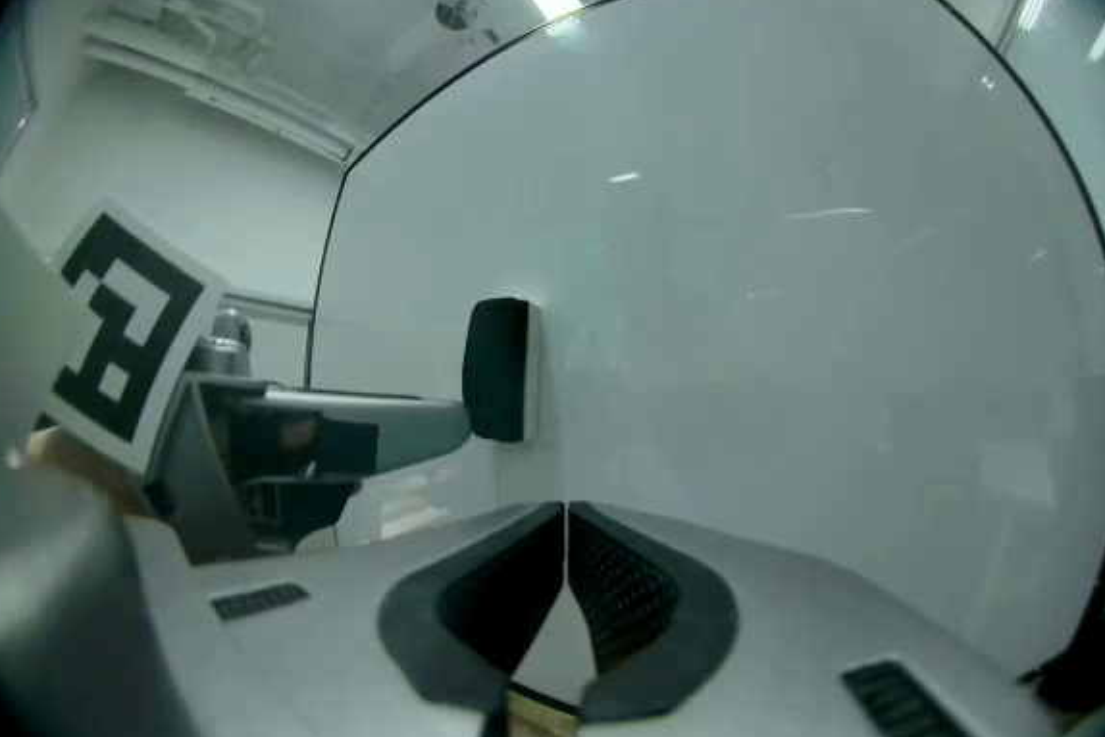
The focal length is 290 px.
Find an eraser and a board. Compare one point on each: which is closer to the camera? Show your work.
Eraser: pixel (499, 372), depth ≈ 20.8 cm
Board: pixel (767, 256), depth ≈ 16.0 cm
Depths: 16.0 < 20.8
Answer: board
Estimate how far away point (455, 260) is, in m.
0.291
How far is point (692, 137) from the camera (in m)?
0.187
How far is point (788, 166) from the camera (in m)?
0.153
